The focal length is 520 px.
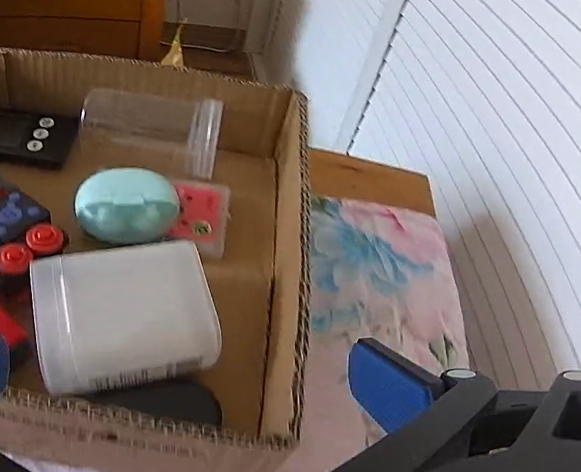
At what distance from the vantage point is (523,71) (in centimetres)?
44.6

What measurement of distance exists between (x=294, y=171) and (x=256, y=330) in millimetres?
97

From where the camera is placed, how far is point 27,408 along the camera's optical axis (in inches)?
6.57

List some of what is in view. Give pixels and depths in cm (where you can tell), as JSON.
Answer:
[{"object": "clear jar", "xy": [153, 131]}, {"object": "mint egg-shaped case", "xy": [126, 204], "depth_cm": 28.4}, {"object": "pink card", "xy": [208, 207], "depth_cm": 32.5}, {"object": "cardboard box", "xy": [288, 270]}]

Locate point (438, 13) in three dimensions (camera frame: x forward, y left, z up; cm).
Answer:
(58.5, -18.8, 26.0)

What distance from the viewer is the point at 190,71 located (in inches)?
13.37

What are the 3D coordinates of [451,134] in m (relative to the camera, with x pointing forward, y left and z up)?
(0.572, -0.184, 0.110)

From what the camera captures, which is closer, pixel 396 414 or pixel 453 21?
pixel 396 414

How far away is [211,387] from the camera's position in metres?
0.258

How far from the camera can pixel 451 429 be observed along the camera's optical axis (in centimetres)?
7.6

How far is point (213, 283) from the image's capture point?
299 mm

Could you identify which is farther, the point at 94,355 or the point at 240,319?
the point at 240,319

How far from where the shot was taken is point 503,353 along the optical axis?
465 mm

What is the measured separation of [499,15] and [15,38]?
1008mm

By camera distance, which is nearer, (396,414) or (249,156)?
(396,414)

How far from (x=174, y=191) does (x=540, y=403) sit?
10.22 inches

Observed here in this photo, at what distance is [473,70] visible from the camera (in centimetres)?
52.2
